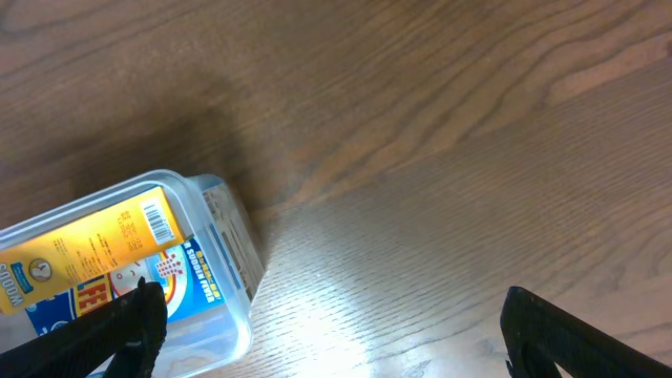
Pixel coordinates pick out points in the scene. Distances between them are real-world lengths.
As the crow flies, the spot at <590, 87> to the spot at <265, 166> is twenty-nine centimetres.
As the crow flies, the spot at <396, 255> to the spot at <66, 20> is thirty-five centimetres.
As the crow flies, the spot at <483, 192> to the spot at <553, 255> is nine centimetres.
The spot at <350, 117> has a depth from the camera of twenty-nine centimetres.
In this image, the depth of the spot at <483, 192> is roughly thirty centimetres.
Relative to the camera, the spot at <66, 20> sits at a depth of twenty-eight centimetres.
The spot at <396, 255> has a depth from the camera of thirty-one centimetres.
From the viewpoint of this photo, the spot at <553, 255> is thirty-one centimetres away.
